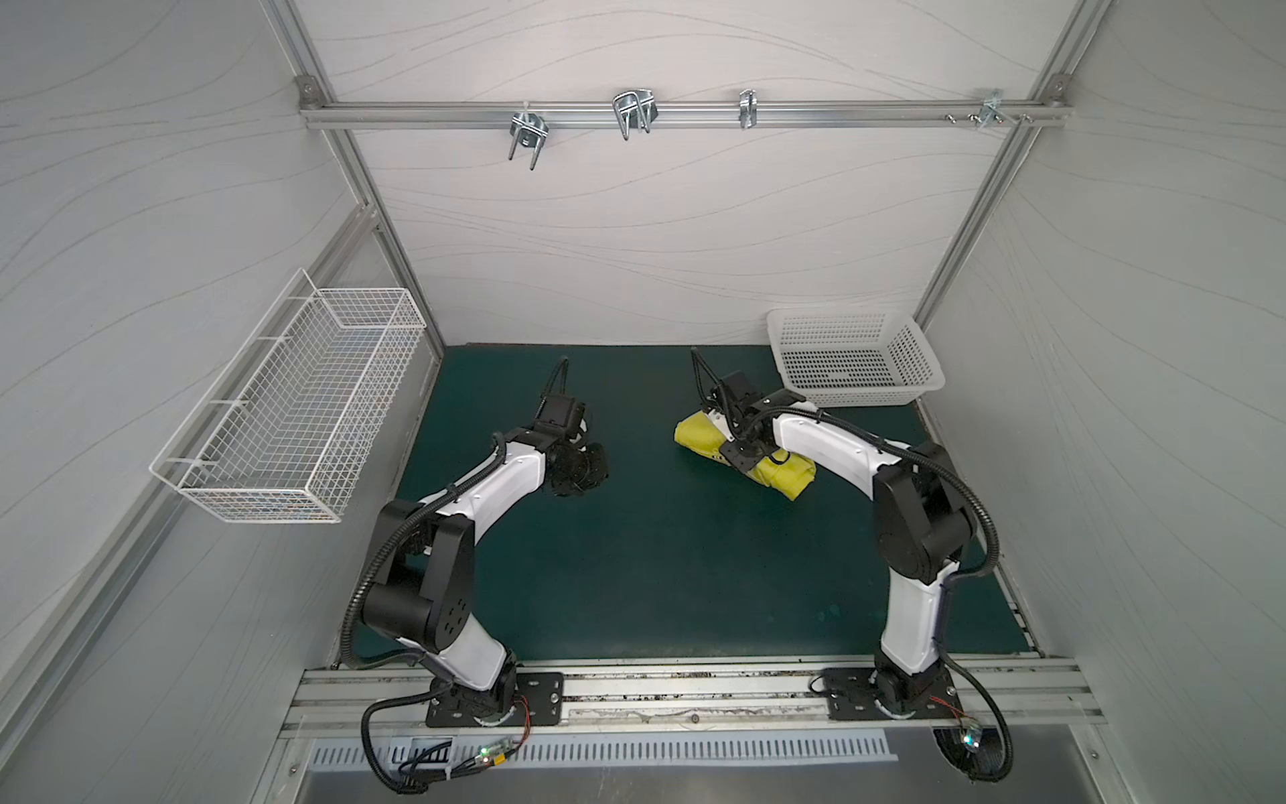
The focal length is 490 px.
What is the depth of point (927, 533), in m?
0.512
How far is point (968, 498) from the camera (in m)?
0.467
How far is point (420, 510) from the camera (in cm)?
48.7
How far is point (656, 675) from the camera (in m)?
0.784
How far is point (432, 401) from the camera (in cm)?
114.9
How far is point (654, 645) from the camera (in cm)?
80.2
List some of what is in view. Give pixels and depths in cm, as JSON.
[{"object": "white plastic perforated basket", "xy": [865, 356], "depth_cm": 122.1}, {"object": "aluminium base rail", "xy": [612, 693], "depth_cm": 76.4}, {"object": "horizontal aluminium top rail", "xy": [613, 115], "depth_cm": 68.5}]
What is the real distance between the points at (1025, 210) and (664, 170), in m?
0.658
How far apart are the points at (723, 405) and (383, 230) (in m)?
0.762
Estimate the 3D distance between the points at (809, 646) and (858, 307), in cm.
76.0
